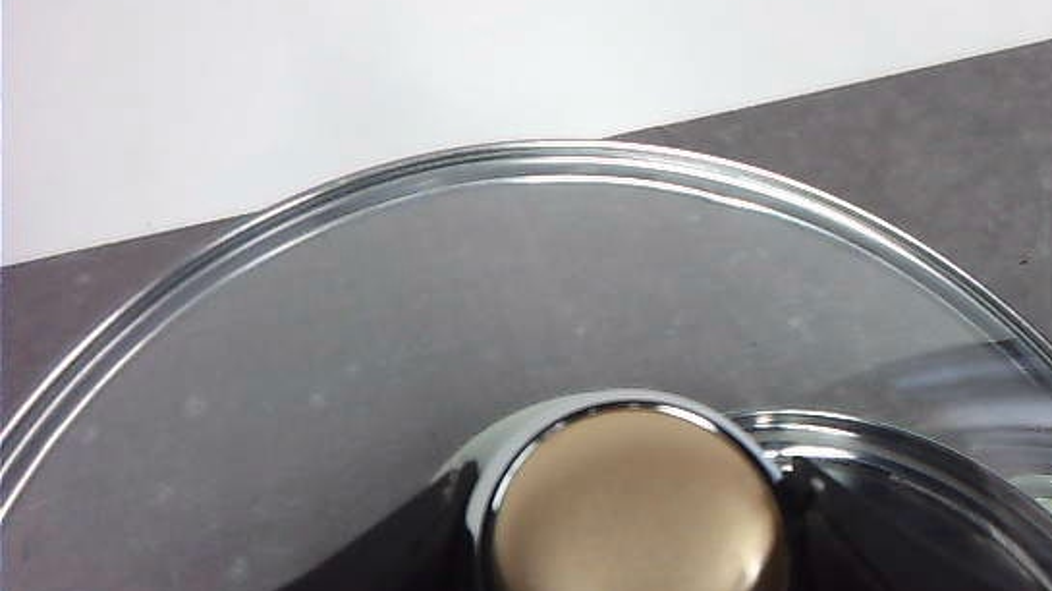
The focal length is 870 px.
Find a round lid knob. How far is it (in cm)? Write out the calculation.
Location: (641, 564)
Opposite edges: (493, 556), (786, 556)
Size in pixels = 786 - 493 = 293 px
Actual size ≈ 3.7 cm
Depth = focal length * actual size / size in pixels = 870 * 3.7 / 293 = 11.0 cm
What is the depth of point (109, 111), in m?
0.625
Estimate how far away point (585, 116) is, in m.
0.769
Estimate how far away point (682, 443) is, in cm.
11.5
